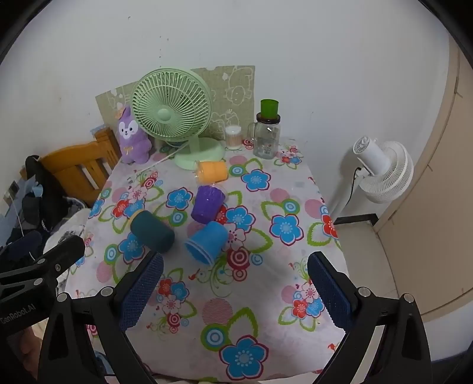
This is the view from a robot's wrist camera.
Prompt: The orange cup at column 209, row 172 and the green fan: which is further from the camera?
Response: The orange cup.

Prompt: Using depth, how far is the blue cup at column 206, row 244 from the green fan at column 171, row 104?
Response: Around 12.4in.

Prompt: How far should the jaws open to grab the blue cup at column 206, row 244?
Response: Around 2.3in.

